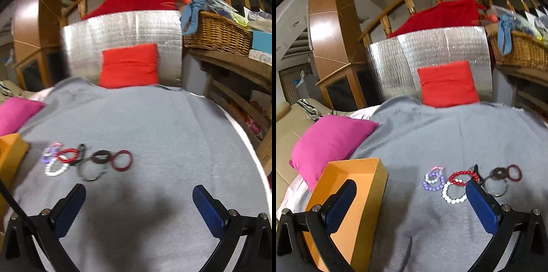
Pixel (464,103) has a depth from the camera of 77.4 cm.
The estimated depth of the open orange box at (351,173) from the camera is 36.5 cm.
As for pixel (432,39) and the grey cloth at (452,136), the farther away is pixel (432,39).
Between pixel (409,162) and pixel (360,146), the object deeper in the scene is pixel (360,146).
